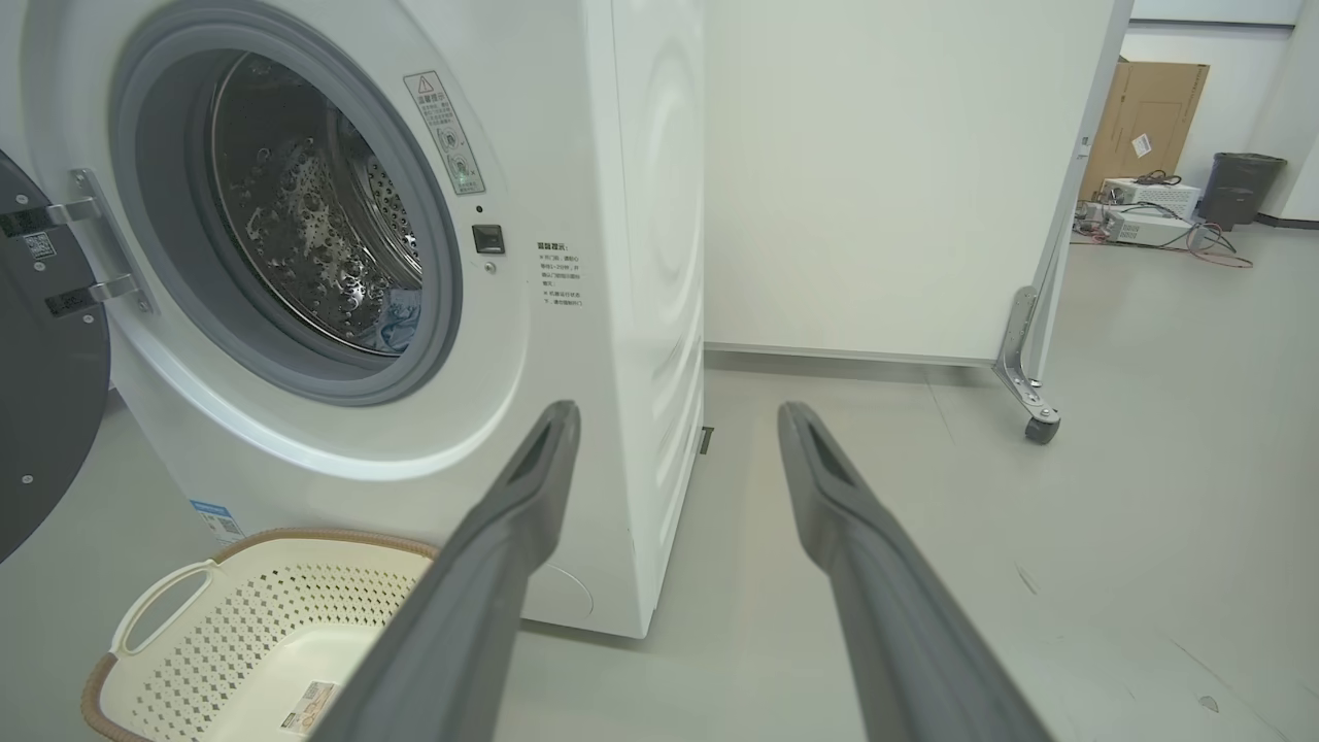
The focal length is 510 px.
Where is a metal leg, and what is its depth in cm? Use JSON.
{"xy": [1023, 384], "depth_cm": 85.5}
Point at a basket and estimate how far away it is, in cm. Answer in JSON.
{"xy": [235, 673], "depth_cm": 50.3}
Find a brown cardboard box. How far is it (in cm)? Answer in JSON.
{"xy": [1156, 89], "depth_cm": 197.8}
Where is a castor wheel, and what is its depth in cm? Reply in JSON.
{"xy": [1042, 431], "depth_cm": 78.6}
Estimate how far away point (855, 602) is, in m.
0.07
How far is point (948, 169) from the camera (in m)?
0.76
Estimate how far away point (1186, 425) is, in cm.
82.3
